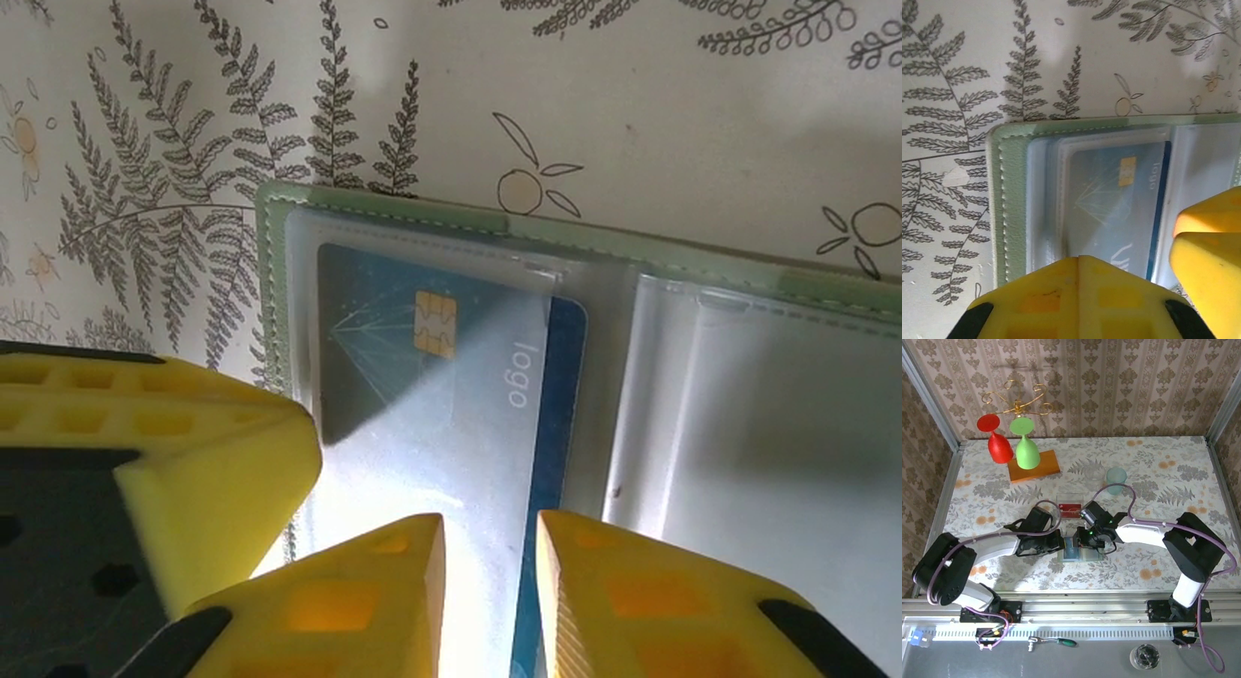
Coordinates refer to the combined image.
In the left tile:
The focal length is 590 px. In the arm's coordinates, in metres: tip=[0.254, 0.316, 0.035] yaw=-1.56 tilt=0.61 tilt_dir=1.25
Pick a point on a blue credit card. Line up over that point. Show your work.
Blue credit card: at (436, 394)
Spot straight below the gripper: (534, 499)
Error right in the image: about -0.021 m
Error up in the image: about 0.016 m
Image right, in the arm's axes = (cos(yaw), sin(yaw)) = (cos(-1.56), sin(-1.56)) = (0.011, -1.000)
Image up, in the arm's axes = (-sin(yaw), cos(yaw)) = (1.000, 0.011)
Move = error right * image right + error up * image up = -0.021 * (0.011, -1.000) + 0.016 * (1.000, 0.011) = (0.016, 0.021) m
Target = tip + move = (0.254, 0.316) + (0.016, 0.021) = (0.270, 0.337) m
Length of the move = sqrt(0.016^2 + 0.021^2) = 0.026 m
Lined up before moving (within 0.02 m)? 0.026 >= 0.02, so no
